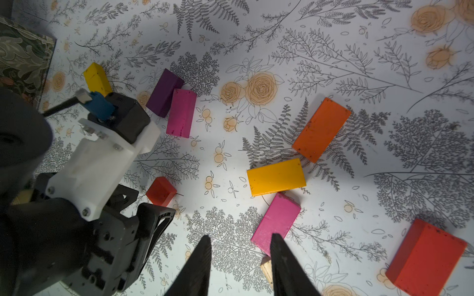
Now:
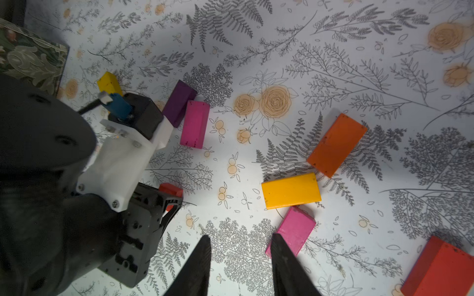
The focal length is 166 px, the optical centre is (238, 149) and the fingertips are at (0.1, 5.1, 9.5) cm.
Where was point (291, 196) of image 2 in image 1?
[276, 183]
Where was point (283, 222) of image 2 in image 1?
[269, 209]
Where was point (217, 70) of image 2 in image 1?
[204, 59]
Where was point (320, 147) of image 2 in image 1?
[305, 132]
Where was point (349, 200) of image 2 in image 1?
[334, 185]
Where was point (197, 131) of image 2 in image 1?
[184, 120]
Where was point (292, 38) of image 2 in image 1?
[277, 24]
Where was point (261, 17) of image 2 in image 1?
[247, 4]
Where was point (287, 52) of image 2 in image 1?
[273, 39]
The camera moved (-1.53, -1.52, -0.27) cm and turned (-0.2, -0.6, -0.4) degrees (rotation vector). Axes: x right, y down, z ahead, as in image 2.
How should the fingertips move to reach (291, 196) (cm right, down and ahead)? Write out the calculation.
Same point in image 1: (276, 183)
Lens distortion: small
Without the rotation = (276, 183) rotated by (0.2, 0.6, 0.4) degrees = (278, 183)
Parallax in x = 278 − 291 = -13 px
Pixels from centre = 278 − 238 = 40 px
Depth = (focal length × move right − pixels from centre × move ahead) / parallax = (166 × (-1.53) − 40 × (-0.27)) / (-13) = (-253.98 − (-10.8)) / (-13) = -243.18 / (-13) = 18.7 cm
Right of the camera ≈ 5.9 cm
Down from the camera ≈ 5.0 cm
From the fingertips = (right, down, depth) − fingertips = (5.9, 5.0, 18.7) − (0.1, 5.1, 9.5) = (5.8, -0.1, 9.2) cm
Between the fingers? no
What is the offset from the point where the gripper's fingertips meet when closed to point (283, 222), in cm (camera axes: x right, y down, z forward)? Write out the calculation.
Same point in image 1: (269, 209)
Lens distortion: small
Without the rotation = (269, 209) rotated by (0.2, 0.6, 0.4) degrees = (270, 209)
Parallax in x = 270 − 283 = -13 px
Pixels from centre = 270 − 238 = 32 px
Depth = (focal length × move right − pixels from centre × move ahead) / parallax = (166 × (-1.53) − 32 × (-0.27)) / (-13) = (-253.98 − (-8.64)) / (-13) = -245.34 / (-13) = 18.9 cm
Right of the camera ≈ 5.0 cm
Down from the camera ≈ 7.8 cm
From the fingertips = (right, down, depth) − fingertips = (5.0, 7.8, 18.9) − (0.1, 5.1, 9.5) = (4.9, 2.7, 9.4) cm
Between the fingers? no
